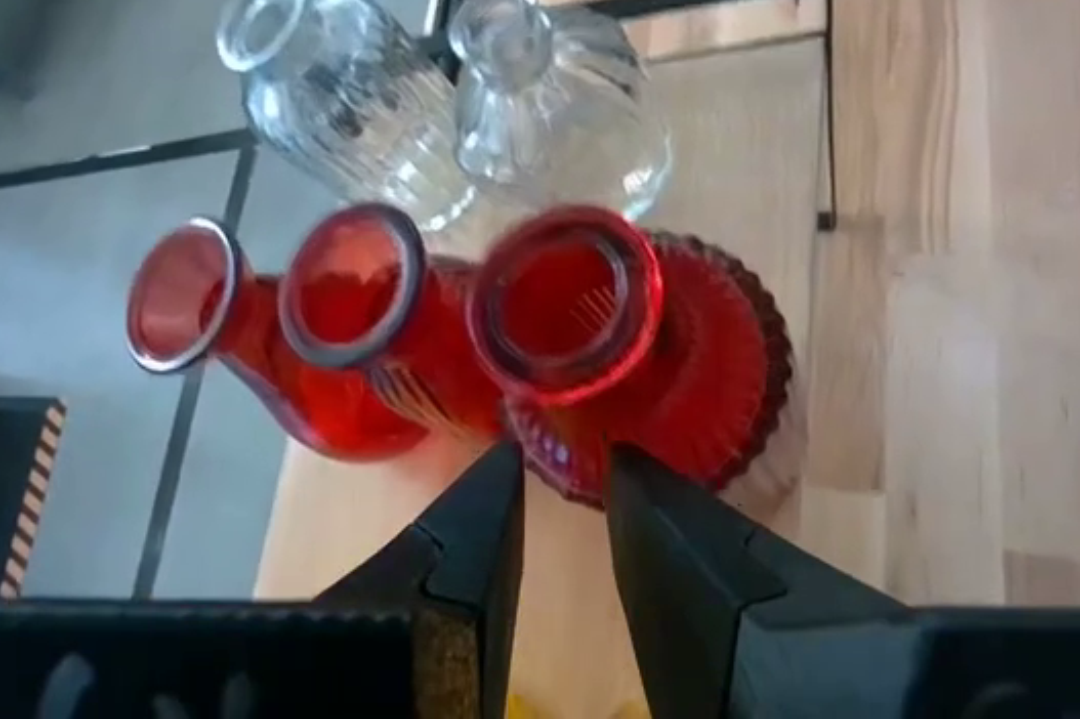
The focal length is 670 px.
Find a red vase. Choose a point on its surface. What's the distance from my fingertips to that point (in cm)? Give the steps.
Where the fingertips would meet: at (574, 471), depth ≈ 11.0 cm
Red vase: at (201, 310), depth ≈ 17.2 cm
Ahead = object depth - fingertip depth = 17.2 - 11.0 = 6.2 cm
Right of the fingertips ≈ -9.1 cm
Down from the fingertips ≈ -3.1 cm
Total distance = √(ahead² + right² + down²) = √(6.2² + (-9.1)² + (-3.1)²) = 11.4 cm
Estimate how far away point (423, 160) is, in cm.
23.1
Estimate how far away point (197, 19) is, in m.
2.38
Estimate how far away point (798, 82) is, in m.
0.22
